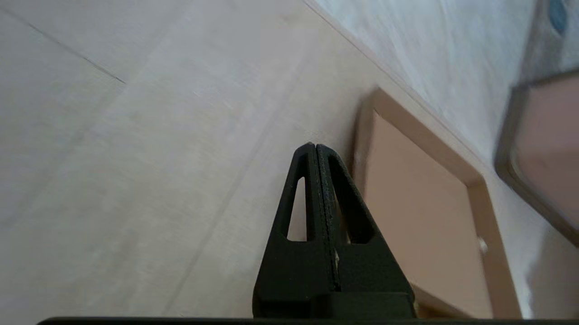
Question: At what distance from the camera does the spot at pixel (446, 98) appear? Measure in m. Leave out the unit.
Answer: 0.557

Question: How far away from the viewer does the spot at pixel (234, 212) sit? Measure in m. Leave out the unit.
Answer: 0.363

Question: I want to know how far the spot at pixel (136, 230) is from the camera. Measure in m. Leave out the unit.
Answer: 0.314

